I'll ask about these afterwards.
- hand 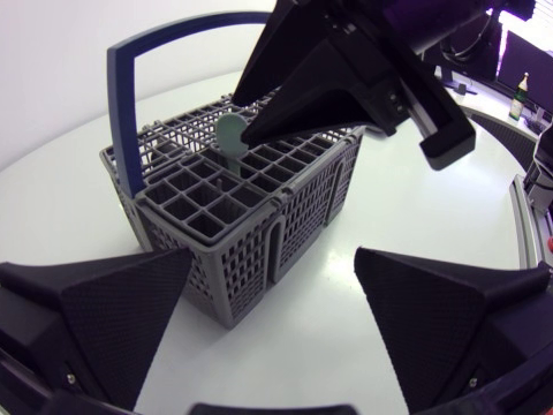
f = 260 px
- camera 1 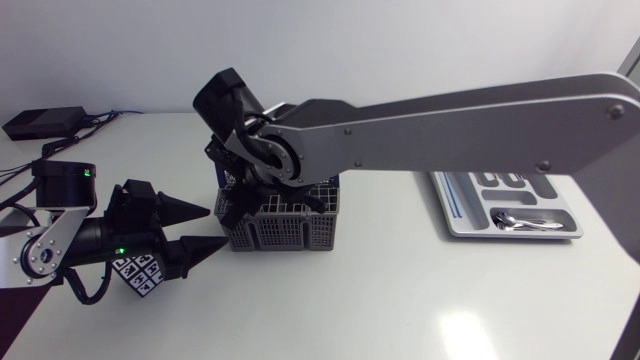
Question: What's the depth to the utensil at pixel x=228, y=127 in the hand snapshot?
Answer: 16.1 cm

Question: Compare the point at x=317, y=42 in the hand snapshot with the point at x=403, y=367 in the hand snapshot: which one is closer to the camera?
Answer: The point at x=403, y=367 in the hand snapshot

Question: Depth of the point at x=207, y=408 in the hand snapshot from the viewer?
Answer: 15.1 cm

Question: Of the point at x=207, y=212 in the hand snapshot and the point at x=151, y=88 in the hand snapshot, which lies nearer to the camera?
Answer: The point at x=207, y=212 in the hand snapshot

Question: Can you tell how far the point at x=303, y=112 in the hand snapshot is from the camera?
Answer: 12.8 cm

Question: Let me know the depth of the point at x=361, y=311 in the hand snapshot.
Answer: 22.2 cm

